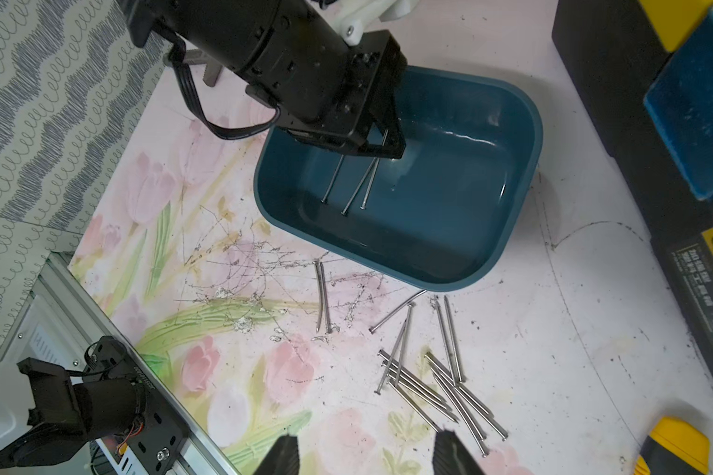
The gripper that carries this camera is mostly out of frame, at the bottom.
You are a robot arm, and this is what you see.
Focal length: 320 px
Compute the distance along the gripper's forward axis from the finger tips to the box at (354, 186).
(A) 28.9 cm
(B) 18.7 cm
(A)
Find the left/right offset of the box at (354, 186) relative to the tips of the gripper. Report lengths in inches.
0.5 in left.
